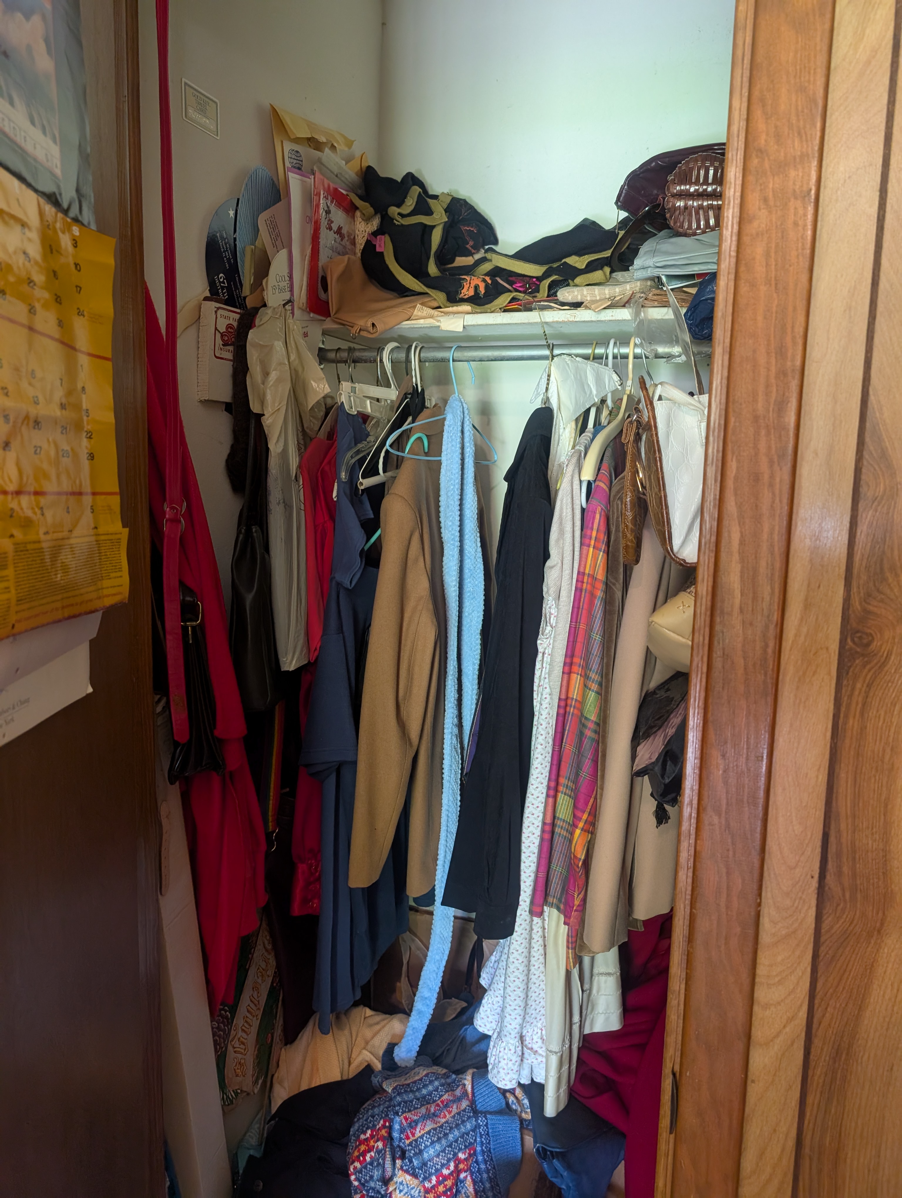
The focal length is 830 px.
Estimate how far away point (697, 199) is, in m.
1.332
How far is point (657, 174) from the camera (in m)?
1.402
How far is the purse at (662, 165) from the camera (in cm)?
145.7
